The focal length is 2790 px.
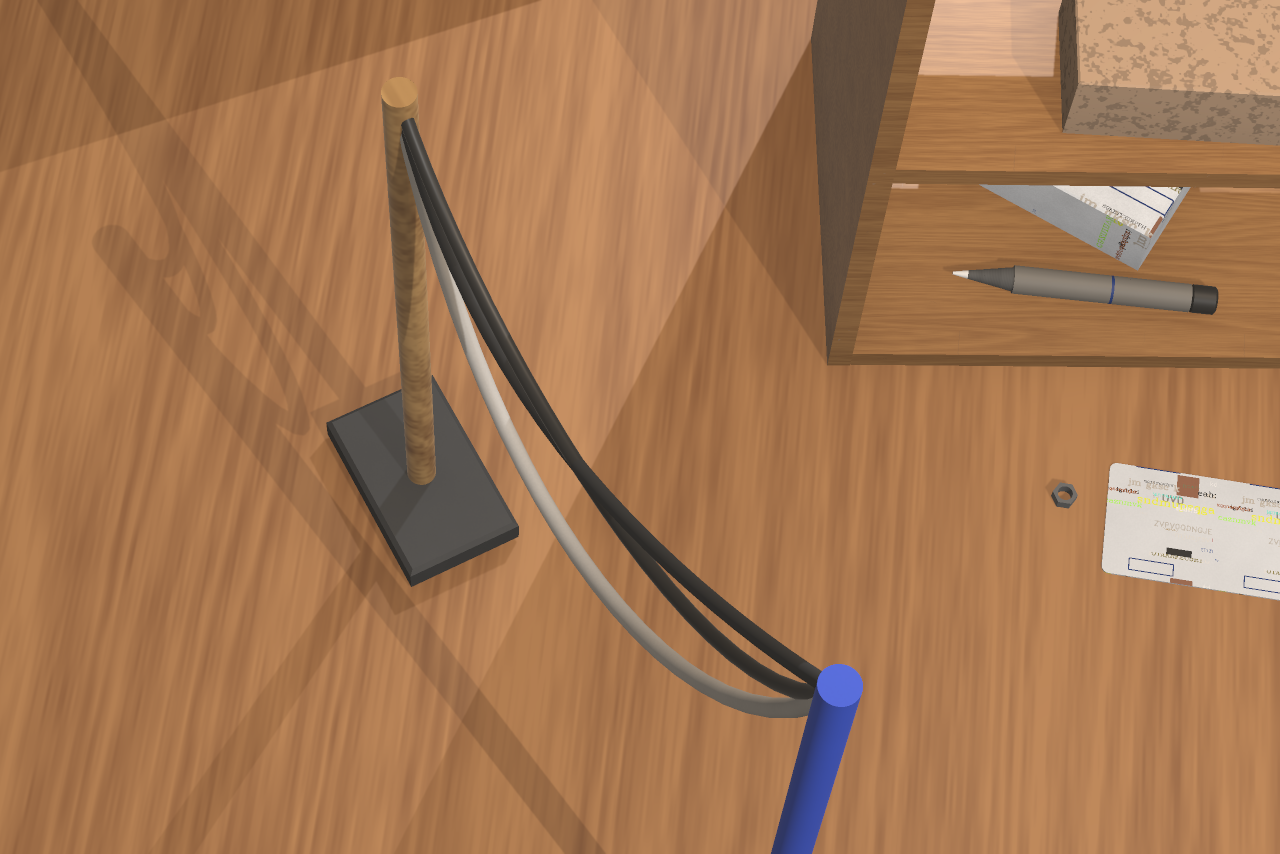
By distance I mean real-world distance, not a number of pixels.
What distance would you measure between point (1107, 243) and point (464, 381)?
0.30 meters

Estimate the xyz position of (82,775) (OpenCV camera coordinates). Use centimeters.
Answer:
(-23.0, 14.4, 115.0)

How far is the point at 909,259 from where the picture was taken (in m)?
1.27

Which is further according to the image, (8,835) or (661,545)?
(8,835)

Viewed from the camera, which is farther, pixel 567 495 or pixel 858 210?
pixel 567 495

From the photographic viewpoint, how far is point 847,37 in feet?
3.89

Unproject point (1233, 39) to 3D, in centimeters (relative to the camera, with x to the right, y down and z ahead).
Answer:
(23.4, -15.3, 110.0)

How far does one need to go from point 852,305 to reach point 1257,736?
25.1cm

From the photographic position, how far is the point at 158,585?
1.19 meters

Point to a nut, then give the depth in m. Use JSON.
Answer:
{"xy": [1067, 489], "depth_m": 1.227}

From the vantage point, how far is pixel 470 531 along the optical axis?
3.909 feet

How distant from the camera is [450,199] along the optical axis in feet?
4.21

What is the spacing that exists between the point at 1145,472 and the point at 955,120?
208 mm

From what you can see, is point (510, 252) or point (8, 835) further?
point (510, 252)

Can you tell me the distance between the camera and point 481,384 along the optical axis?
1.01 m

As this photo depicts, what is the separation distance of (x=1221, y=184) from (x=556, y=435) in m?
0.33

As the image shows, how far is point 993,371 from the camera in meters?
1.25

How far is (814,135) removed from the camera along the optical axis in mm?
1308
